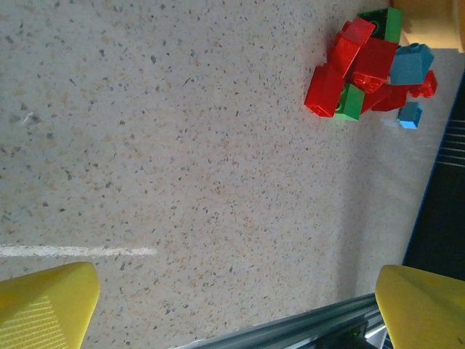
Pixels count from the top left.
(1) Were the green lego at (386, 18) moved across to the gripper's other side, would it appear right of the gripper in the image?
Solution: No
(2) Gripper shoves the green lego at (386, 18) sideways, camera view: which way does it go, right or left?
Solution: Right
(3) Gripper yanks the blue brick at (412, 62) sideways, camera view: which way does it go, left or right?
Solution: Left
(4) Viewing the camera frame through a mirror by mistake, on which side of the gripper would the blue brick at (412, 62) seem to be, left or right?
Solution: Left
